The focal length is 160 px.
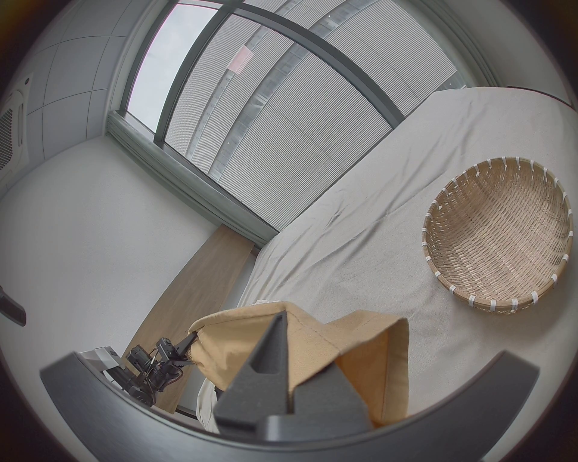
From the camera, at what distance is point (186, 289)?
3.023 ft

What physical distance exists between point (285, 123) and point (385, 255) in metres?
1.115

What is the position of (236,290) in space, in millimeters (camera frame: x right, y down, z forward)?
(-437, 497, 1218)

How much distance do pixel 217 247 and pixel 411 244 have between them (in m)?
1.351

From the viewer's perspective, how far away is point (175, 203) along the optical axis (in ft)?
4.363

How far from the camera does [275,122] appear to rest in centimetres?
102.6

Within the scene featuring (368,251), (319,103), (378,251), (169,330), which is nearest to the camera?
(378,251)

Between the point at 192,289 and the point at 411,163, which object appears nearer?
the point at 411,163

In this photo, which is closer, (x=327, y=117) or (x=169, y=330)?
(x=169, y=330)

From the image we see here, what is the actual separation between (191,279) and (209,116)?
1.325m

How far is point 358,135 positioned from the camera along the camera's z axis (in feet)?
3.163

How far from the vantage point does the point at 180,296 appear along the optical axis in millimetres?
871

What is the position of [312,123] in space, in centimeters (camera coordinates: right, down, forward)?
(17.0, -77.5, 98.5)

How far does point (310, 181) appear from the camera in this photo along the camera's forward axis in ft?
4.030

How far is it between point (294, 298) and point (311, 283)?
0.094m

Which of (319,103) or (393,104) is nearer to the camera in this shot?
(393,104)

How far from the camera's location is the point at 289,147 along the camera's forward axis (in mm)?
1112

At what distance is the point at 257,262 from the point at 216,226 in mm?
579

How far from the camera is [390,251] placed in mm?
350

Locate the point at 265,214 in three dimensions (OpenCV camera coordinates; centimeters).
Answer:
(-22.3, -16.0, 149.2)

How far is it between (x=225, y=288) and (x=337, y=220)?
3.144 ft

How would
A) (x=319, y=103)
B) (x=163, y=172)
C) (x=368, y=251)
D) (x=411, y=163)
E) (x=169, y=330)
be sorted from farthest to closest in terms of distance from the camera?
(x=163, y=172) → (x=319, y=103) → (x=169, y=330) → (x=411, y=163) → (x=368, y=251)

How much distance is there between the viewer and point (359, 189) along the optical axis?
27.08 inches
